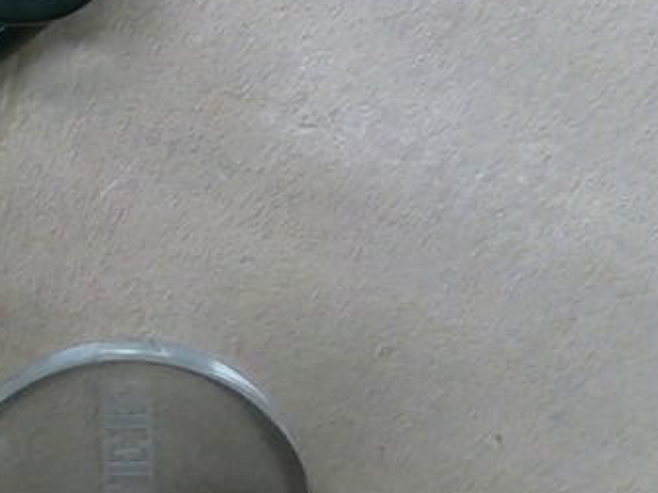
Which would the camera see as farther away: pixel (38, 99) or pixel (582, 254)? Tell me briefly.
Pixel (582, 254), by depth.
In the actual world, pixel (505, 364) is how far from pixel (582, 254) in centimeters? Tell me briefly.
They're about 2.1 cm apart.
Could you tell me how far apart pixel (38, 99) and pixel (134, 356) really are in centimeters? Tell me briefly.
Estimated: 4.4 cm.
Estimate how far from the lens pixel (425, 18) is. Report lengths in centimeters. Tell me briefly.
I'd say 13.6 cm.
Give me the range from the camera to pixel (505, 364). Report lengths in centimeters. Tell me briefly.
The depth is 15.2 cm.
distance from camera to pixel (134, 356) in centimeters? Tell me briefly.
Depth: 13.7 cm.
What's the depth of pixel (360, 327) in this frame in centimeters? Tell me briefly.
Looks like 14.5 cm.
